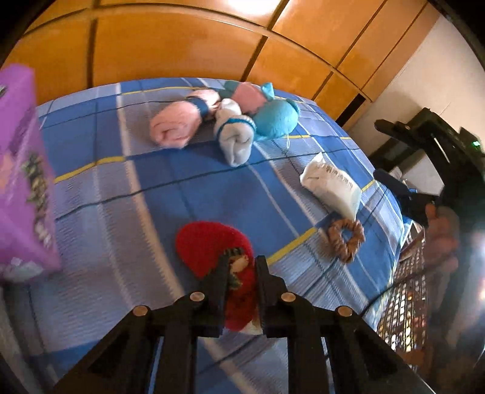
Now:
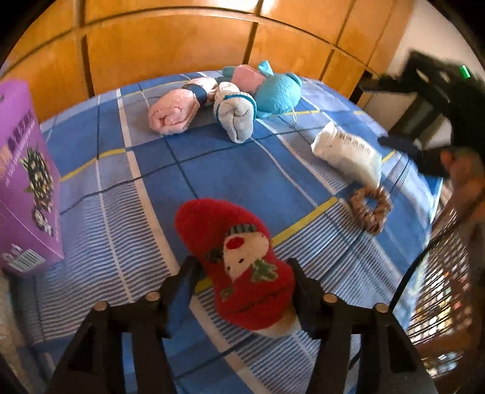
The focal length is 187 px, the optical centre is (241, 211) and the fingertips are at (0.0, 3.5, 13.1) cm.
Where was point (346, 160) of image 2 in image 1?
[329, 193]
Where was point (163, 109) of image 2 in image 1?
[167, 123]
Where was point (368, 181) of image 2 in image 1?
[346, 214]
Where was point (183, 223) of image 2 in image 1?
[183, 243]
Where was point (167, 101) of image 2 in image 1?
[172, 114]
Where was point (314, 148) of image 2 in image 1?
[302, 179]
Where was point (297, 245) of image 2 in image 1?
[279, 271]
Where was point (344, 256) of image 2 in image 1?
[318, 281]
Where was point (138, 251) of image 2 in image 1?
[139, 267]
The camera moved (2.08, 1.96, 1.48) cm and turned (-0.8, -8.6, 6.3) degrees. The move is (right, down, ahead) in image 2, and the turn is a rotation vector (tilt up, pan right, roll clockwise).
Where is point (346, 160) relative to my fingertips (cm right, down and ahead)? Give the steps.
Match in image 1: (329, 193)
Lens distortion: too large to triangulate
Depth: about 18.9 cm
Right of the camera: about 12.4 cm
Down from the camera: about -6.0 cm
Offset = (right, down, depth) - fingertips = (12.4, -6.0, 18.9) - (0.0, 3.5, 13.1) = (12.4, -9.5, 5.8) cm
Between the fingers? no
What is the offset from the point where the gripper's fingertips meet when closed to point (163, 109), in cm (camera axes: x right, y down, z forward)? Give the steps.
Match in image 1: (167, 123)
Lens distortion: too large to triangulate
Depth: about 16.4 cm
Right of the camera: about -8.2 cm
Down from the camera: about -10.7 cm
Offset = (right, down, depth) - fingertips = (-8.2, -10.7, 16.4) - (0.0, 3.5, 13.1) = (-8.2, -14.2, 3.3) cm
Between the fingers? no
